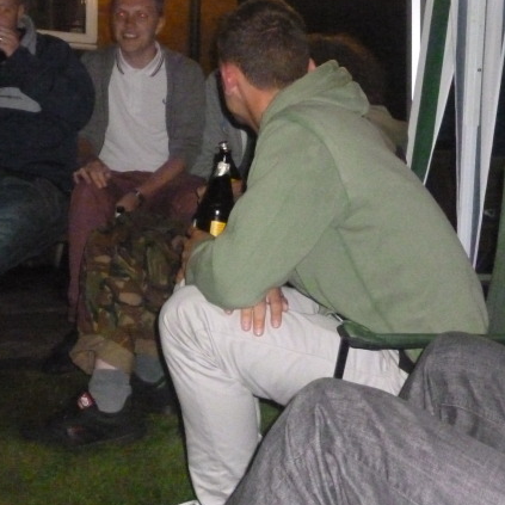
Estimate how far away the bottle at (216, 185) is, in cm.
197.0
